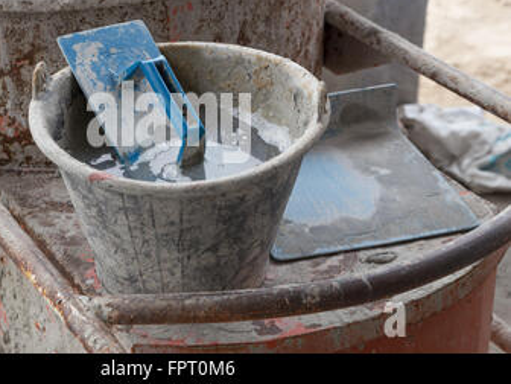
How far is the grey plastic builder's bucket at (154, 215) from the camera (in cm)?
182.7
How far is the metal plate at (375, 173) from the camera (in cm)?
208.5
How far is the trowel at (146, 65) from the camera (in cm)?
188.6
